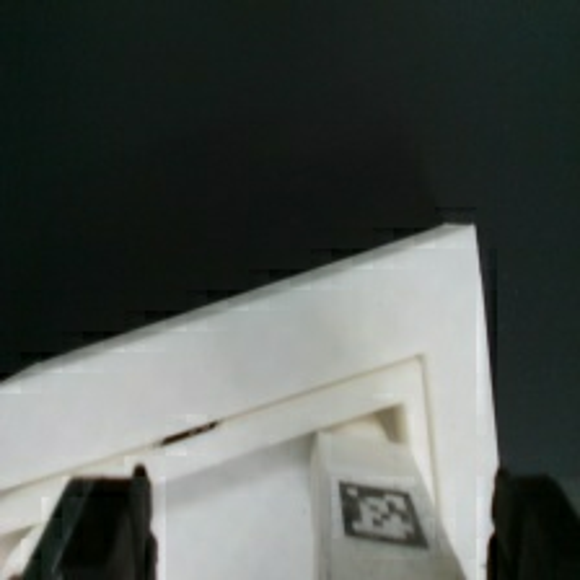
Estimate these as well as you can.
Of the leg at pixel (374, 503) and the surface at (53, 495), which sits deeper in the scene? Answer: surface at (53, 495)
